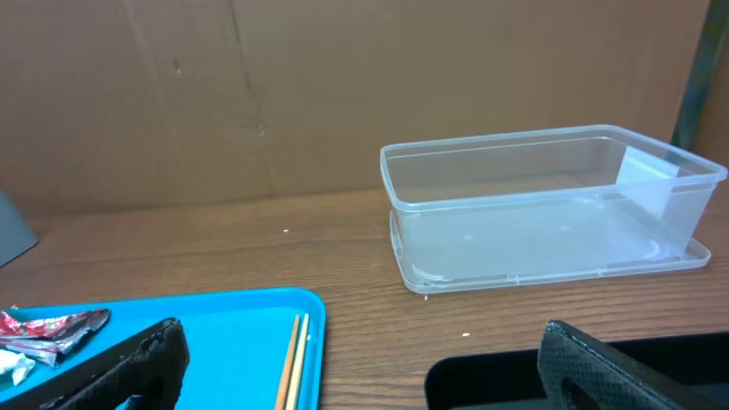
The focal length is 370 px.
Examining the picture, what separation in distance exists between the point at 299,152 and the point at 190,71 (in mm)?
201

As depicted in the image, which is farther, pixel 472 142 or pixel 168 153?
pixel 168 153

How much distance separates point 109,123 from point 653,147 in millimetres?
764

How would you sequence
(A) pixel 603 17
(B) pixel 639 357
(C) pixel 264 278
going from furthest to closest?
(A) pixel 603 17, (C) pixel 264 278, (B) pixel 639 357

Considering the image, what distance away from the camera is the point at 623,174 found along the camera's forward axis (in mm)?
476

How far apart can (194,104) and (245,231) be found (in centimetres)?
22.0

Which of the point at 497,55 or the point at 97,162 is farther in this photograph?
the point at 97,162

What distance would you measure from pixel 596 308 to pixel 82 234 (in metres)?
0.721

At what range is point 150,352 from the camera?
80mm

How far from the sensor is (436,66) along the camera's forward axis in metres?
0.554

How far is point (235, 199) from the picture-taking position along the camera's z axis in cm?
65.4

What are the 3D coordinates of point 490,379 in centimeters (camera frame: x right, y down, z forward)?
(9.1, 12.4, 25.8)

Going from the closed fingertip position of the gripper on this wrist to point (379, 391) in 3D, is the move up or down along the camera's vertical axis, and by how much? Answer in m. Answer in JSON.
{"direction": "down", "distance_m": 0.112}

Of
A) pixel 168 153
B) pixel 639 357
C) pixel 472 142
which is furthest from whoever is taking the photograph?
pixel 168 153

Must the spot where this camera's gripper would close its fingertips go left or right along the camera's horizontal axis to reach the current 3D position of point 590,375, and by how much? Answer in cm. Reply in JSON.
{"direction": "right", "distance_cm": 4.7}

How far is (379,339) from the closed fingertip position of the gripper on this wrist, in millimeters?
256

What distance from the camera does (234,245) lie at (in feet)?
1.693

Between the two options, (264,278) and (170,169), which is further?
(170,169)

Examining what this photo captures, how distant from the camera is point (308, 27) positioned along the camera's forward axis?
0.529 meters

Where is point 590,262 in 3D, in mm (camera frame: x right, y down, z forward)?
(239, 61, 382)

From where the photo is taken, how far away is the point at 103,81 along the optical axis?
1.843 ft

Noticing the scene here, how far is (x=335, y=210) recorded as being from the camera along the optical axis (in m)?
0.586

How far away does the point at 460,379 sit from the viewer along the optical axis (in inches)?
10.14

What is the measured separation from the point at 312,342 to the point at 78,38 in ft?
1.833

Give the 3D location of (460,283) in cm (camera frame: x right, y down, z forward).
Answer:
(10.3, 8.2, 38.3)

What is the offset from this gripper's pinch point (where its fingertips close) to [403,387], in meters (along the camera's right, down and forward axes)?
(0.033, 0.109, 0.193)

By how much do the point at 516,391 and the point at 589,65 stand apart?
1.657 feet
